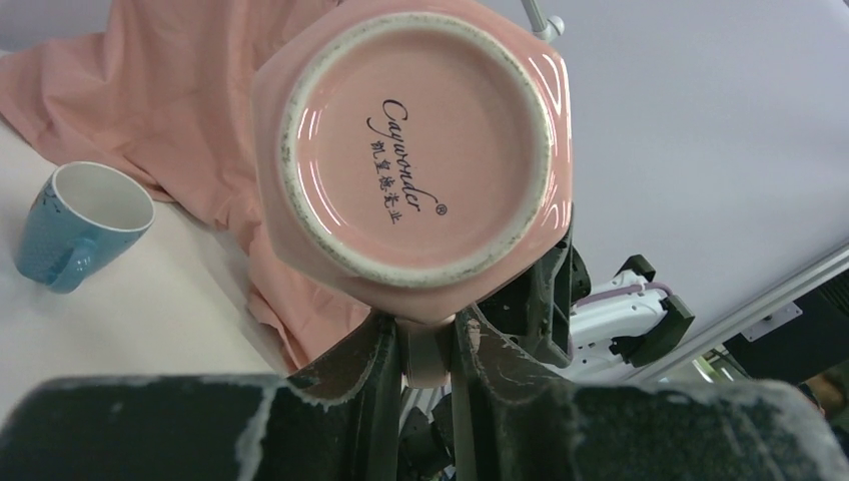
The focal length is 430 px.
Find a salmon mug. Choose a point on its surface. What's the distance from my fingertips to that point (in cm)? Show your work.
Where the fingertips would meet: at (425, 296), depth ≈ 14.9 cm
Salmon mug: at (410, 99), depth ≈ 9.0 cm
Ahead = object depth - fingertip depth = 9.0 - 14.9 = -5.9 cm
Right of the fingertips ≈ -0.2 cm
Down from the fingertips ≈ -4.8 cm
Distance = sqrt(ahead^2 + right^2 + down^2) = sqrt((-5.9)^2 + (-0.2)^2 + (-4.8)^2) = 7.6 cm
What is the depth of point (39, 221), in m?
0.354
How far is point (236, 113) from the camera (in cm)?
54.5
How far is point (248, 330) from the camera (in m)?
0.552
